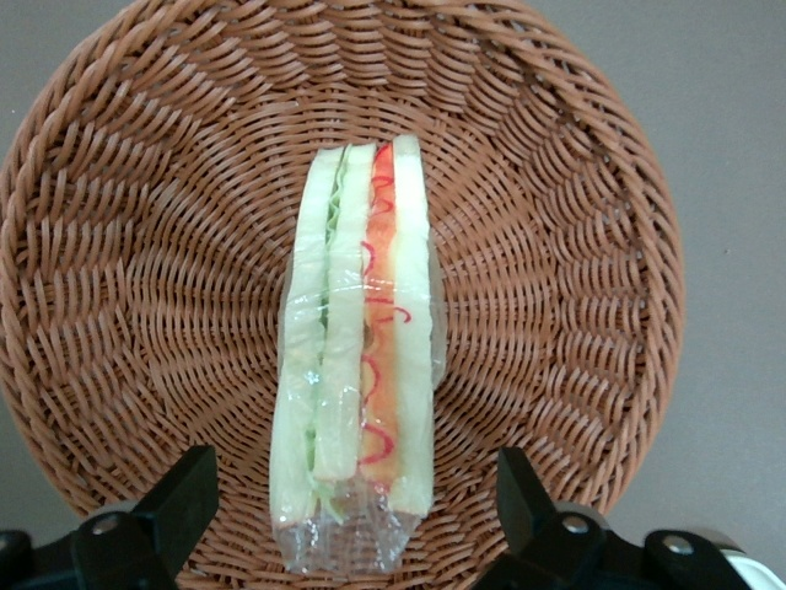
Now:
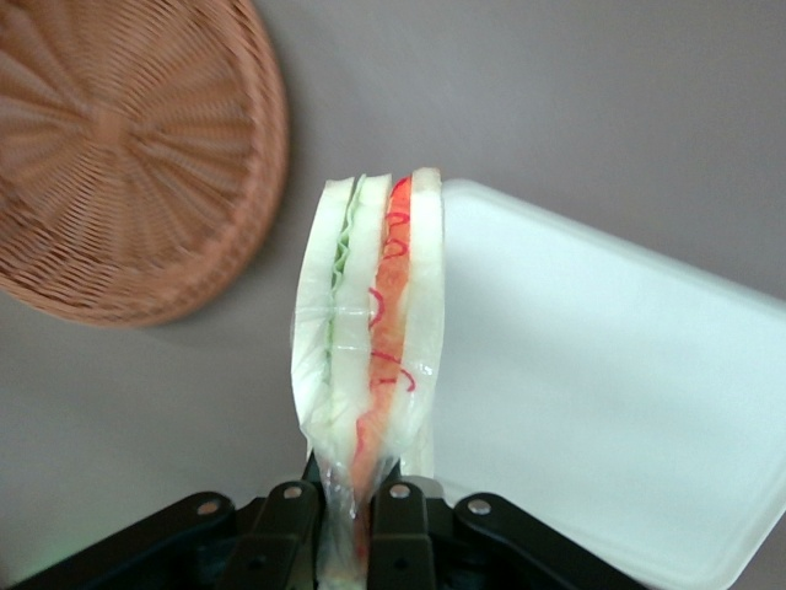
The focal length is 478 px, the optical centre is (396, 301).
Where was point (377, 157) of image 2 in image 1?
[657, 476]
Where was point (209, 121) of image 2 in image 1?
[486, 363]
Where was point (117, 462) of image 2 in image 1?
out of view
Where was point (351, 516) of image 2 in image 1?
moved
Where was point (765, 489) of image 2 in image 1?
out of view
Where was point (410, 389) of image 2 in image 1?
moved
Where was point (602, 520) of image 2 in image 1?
out of view
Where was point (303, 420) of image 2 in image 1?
moved
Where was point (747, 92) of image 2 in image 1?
out of view
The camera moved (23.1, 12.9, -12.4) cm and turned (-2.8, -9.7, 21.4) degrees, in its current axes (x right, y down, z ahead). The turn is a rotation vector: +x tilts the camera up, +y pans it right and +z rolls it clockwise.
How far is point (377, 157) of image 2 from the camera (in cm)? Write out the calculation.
Same point in image 1: (657, 476)
Lens distortion: small
Without the rotation = (657, 476) rotated by (2.8, 9.7, -21.4) degrees = (818, 336)
Shift in x = 818 − 377 = 441 px
Pixels from centre = 818 − 396 = 422 px
Depth = (focal length × move right − pixels from centre × move ahead) ÷ shift = (478 × 23.1 − 422 × (-12.4)) ÷ 441 = (11041.8 − (-5232.8)) ÷ 441 = 16274.6 ÷ 441 = 36.9 cm
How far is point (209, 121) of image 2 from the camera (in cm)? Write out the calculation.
Same point in image 1: (486, 363)
Lens distortion: small
Without the rotation = (486, 363) rotated by (2.8, 9.7, -21.4) degrees = (584, 288)
Shift in x = 584 − 209 = 375 px
Pixels from centre = 584 − 396 = 188 px
Depth = (focal length × move right − pixels from centre × move ahead) ÷ shift = (478 × 23.1 − 188 × (-12.4)) ÷ 375 = (11041.8 − (-2331.2)) ÷ 375 = 13373 ÷ 375 = 35.7 cm
